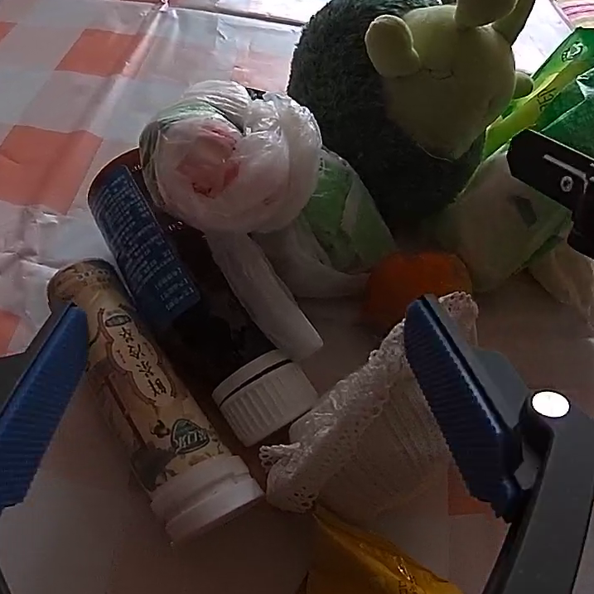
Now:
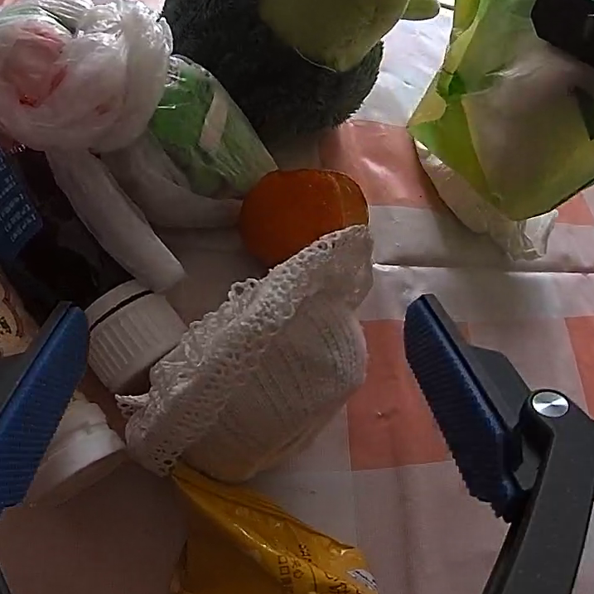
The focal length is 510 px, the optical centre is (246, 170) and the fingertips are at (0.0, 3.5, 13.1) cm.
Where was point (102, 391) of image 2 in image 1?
[240, 446]
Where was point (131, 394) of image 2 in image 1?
[275, 445]
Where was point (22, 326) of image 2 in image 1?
[176, 388]
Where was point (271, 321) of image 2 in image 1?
[397, 375]
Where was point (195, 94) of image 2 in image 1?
[338, 182]
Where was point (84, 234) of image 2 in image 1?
[233, 306]
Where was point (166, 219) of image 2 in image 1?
[306, 292]
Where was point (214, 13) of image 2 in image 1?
[345, 113]
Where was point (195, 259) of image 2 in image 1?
[330, 330]
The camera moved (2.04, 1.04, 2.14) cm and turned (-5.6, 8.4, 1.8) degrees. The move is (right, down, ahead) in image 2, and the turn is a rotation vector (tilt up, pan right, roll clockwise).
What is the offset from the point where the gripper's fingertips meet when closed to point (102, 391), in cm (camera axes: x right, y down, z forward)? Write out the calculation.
In image 1: (240, 446)
Lens distortion: too large to triangulate
Estimated depth ≈ 13.9 cm
Right of the camera ≈ -4.3 cm
Down from the camera ≈ 6.7 cm
From the fingertips = (right, down, depth) − fingertips = (-4.3, 6.7, 13.9) − (0.0, 3.5, 13.1) = (-4.3, 3.2, 0.8) cm
If I closed now, would that point be between the fingertips? no
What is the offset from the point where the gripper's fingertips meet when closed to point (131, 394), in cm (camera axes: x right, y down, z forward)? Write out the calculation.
In image 1: (275, 445)
Lens distortion: too large to triangulate
Estimated depth ≈ 13.0 cm
Right of the camera ≈ -3.2 cm
Down from the camera ≈ 6.3 cm
From the fingertips = (right, down, depth) − fingertips = (-3.2, 6.3, 13.0) − (0.0, 3.5, 13.1) = (-3.2, 2.8, -0.1) cm
If I closed now, would that point be between the fingertips? no
